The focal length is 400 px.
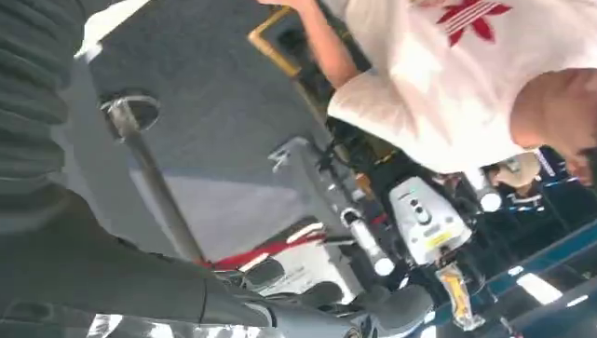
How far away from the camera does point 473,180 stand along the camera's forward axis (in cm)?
181.2

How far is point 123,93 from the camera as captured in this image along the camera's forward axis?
76.60 inches

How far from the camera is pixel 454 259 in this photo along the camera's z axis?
1.837 m

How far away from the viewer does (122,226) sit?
47.75 inches

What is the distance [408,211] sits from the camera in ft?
5.921

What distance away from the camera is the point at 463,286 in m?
1.754

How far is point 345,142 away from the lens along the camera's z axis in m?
2.007

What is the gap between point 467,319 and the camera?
1.707m
